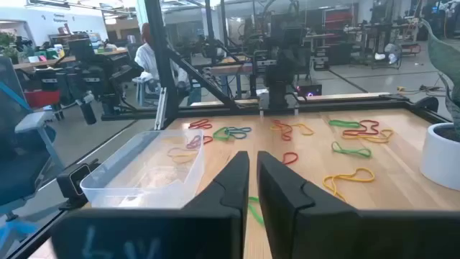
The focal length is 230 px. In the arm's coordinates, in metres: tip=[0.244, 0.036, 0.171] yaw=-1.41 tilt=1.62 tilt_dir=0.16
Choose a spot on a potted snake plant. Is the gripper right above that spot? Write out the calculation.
Potted snake plant: at (440, 167)
Going straight down, the gripper lands: below the image
Offset right in the image ≈ 0.297 m
Offset up in the image ≈ 0.220 m
Image right, in the arm's axes = (cos(yaw), sin(yaw)) = (cos(-1.41), sin(-1.41)) = (0.160, -0.987)
Image up, in the arm's axes = (-sin(yaw), cos(yaw)) = (0.987, 0.160)
Move = offset right × image right + offset up × image up = 0.297 × (0.160, -0.987) + 0.220 × (0.987, 0.160) = (0.265, -0.258) m
Target = tip + move = (0.244, 0.036) + (0.265, -0.258) = (0.509, -0.222) m
Distance to move = √(0.265² + (-0.258)²) = 0.370 m
Lined up (within 0.02 m)? 0.370 ≥ 0.02, so no
